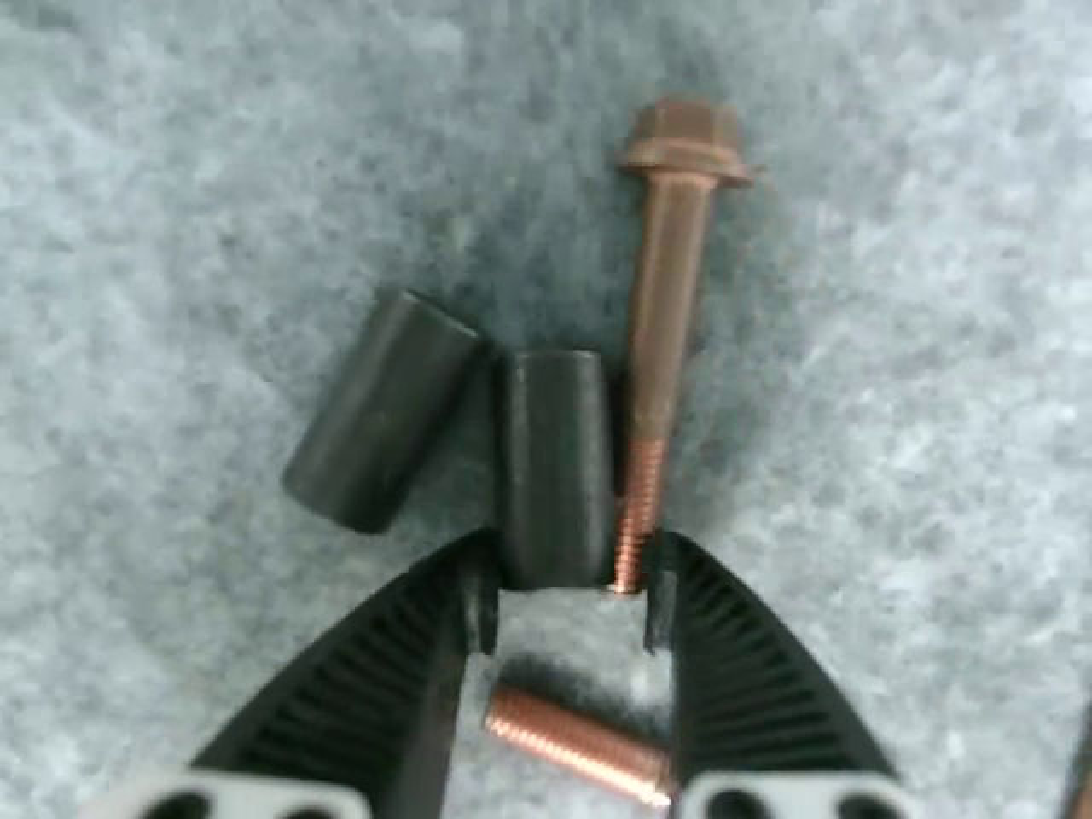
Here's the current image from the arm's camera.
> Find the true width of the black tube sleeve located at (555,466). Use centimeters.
1.5 centimeters
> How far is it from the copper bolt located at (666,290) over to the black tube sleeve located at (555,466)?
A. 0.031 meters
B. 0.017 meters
A
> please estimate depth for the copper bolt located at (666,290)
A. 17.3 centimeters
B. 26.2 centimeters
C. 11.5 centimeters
C
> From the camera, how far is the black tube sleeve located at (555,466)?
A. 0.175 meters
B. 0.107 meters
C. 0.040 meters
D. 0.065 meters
B
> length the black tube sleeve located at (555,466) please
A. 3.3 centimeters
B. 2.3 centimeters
A
